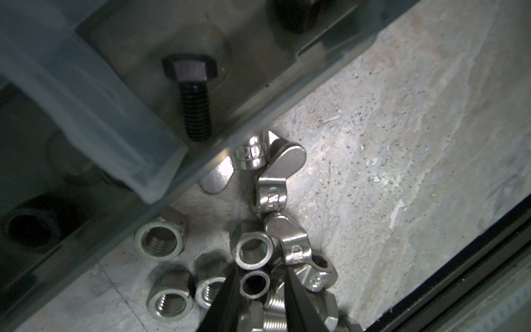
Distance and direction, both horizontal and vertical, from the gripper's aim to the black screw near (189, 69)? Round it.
left by 3 centimetres; up by 9 centimetres
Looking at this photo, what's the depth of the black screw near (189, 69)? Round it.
~7 centimetres
